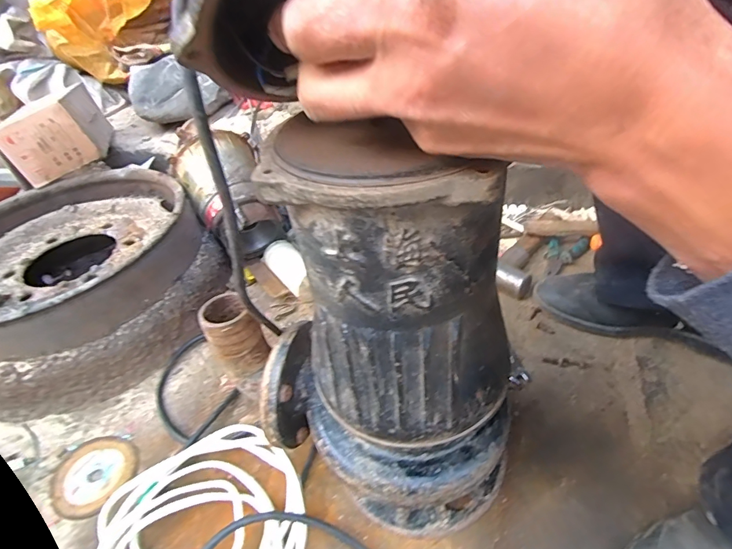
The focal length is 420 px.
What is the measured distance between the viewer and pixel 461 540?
0.396 metres

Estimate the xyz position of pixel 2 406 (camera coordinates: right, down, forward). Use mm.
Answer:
(-471, 171, 546)

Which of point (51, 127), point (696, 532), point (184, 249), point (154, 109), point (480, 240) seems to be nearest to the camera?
point (480, 240)

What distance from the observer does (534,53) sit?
4.95 inches

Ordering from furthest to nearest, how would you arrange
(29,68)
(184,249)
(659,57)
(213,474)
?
(29,68), (184,249), (213,474), (659,57)

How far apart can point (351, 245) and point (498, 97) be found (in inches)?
3.95

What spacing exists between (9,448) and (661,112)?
0.745m

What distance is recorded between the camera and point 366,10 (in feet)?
0.444

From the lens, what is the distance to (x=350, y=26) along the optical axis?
0.460ft

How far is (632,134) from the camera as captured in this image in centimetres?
13.3

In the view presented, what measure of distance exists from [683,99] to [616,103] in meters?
0.017

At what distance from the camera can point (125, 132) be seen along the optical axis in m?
0.999

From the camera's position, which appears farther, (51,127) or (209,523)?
(51,127)

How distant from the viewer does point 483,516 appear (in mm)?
409

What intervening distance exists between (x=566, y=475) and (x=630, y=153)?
0.394 meters

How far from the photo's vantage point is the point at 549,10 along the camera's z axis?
12.1 cm

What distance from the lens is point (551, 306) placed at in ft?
1.873

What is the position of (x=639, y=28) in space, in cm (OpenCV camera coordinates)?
(7.6, -6.9, 11.8)

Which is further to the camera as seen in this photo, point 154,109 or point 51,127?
point 154,109

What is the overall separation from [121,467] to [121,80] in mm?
955

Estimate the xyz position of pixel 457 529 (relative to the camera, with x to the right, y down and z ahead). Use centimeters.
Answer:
(8.6, 24.0, 39.8)

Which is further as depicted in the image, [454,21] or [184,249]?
[184,249]

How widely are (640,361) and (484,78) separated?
1.692ft
